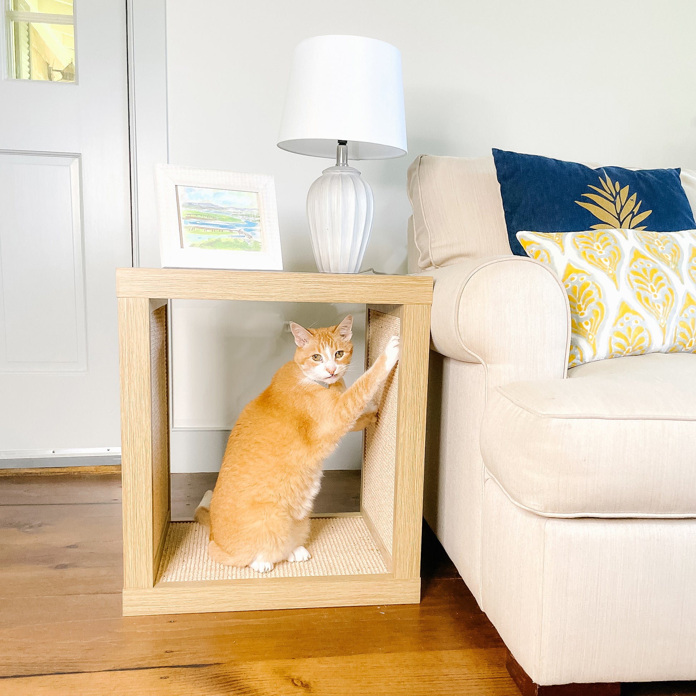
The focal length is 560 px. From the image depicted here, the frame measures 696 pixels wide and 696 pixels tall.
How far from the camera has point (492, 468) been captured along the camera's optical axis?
0.89 m

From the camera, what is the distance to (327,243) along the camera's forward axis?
124 centimetres

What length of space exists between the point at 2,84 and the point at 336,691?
1859 mm

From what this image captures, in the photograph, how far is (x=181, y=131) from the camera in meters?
1.71

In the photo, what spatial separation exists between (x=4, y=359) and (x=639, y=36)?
7.69 ft

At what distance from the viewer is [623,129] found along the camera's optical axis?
6.29ft

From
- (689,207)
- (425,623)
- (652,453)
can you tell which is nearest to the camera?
(652,453)

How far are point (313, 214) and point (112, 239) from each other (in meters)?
0.86

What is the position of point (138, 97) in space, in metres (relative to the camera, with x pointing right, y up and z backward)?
(-0.63, 0.75, -1.68)

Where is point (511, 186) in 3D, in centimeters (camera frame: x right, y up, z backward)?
(37, 37, -128)

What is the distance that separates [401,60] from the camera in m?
1.41

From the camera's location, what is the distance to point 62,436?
184 centimetres

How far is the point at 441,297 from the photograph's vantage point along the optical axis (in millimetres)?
1055

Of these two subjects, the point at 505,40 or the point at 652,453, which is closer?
the point at 652,453

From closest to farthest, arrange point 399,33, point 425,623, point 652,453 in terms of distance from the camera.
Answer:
point 652,453 < point 425,623 < point 399,33

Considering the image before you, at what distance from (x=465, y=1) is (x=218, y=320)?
1280 millimetres

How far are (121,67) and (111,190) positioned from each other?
0.37 metres

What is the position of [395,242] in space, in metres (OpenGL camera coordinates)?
(0.16, 0.35, -1.86)

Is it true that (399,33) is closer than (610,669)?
No

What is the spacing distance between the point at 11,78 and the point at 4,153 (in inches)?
8.7

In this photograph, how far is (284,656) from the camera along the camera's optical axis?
948 millimetres

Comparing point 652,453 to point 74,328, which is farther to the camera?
point 74,328

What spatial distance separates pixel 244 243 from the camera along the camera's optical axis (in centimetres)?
115
